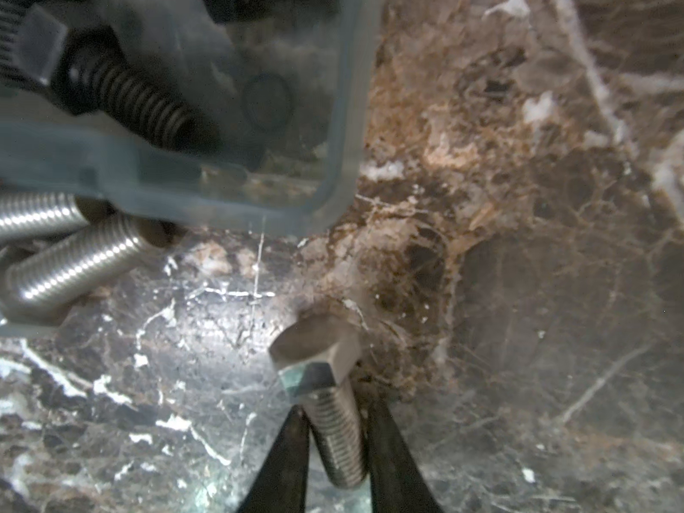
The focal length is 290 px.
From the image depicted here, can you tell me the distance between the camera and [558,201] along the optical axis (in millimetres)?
86

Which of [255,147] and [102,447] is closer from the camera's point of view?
[255,147]

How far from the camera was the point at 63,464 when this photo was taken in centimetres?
11.4

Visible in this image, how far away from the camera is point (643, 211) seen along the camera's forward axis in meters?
0.085

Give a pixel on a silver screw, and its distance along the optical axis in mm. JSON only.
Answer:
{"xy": [319, 369], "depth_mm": 75}

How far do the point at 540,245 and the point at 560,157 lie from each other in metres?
0.024

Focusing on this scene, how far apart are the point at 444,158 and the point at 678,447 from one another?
12.0cm

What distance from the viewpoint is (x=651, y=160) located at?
83 millimetres

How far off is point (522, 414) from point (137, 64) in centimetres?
16.1

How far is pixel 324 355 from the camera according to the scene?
75 mm

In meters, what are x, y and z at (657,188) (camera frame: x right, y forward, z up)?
(0.091, 0.084, 0.018)

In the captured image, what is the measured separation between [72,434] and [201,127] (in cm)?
12.1

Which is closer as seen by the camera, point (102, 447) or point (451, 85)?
point (451, 85)

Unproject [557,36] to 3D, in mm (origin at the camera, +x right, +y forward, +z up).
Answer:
(59, 79, 56)

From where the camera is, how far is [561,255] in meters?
0.089

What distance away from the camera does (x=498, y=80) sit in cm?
8.1

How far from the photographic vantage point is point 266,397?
103 mm
